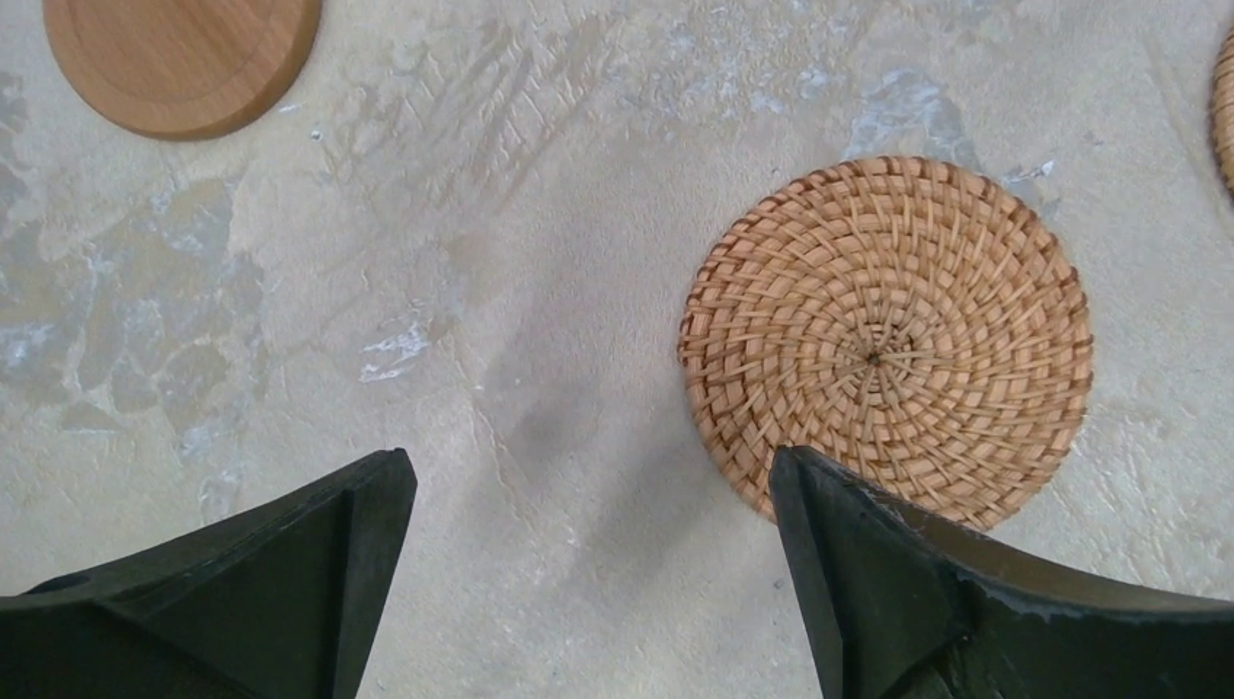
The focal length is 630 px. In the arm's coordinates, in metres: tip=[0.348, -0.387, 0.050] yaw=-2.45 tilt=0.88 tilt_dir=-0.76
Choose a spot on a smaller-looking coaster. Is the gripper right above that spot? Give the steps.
Smaller-looking coaster: pixel (885, 345)
Spot straight below the gripper: (616, 446)
Offset right in the picture ~ 0.074 m
Offset up in the picture ~ 0.028 m
Picture right, in the arm's axes = (cos(yaw), sin(yaw)) = (cos(-2.45), sin(-2.45)) = (-0.770, -0.638)
Picture up, in the arm's axes = (-sin(yaw), cos(yaw)) = (0.638, -0.770)
Move = offset right * picture right + offset up * picture up = 0.074 * (-0.770, -0.638) + 0.028 * (0.638, -0.770) = (-0.039, -0.069) m
Target = tip + move = (0.348, -0.387) + (-0.039, -0.069) = (0.309, -0.456) m
Length of the move = sqrt((-0.039)**2 + (-0.069)**2) = 0.079 m
Lined up (within 0.02 m)? 0.079 >= 0.02, so no
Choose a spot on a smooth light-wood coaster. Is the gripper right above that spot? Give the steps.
Smooth light-wood coaster: pixel (182, 66)
Spot straight below the gripper: (616, 446)
Offset right in the picture ~ -0.133 m
Offset up in the picture ~ 0.115 m
Picture right, in the arm's axes = (cos(yaw), sin(yaw)) = (cos(-2.45), sin(-2.45)) = (-0.770, -0.638)
Picture up, in the arm's axes = (-sin(yaw), cos(yaw)) = (0.638, -0.770)
Move = offset right * picture right + offset up * picture up = -0.133 * (-0.770, -0.638) + 0.115 * (0.638, -0.770) = (0.176, -0.004) m
Target = tip + move = (0.348, -0.387) + (0.176, -0.004) = (0.524, -0.391) m
Length of the move = sqrt(0.176**2 + (-0.004)**2) = 0.176 m
Lined up (within 0.02 m)? 0.176 >= 0.02, so no
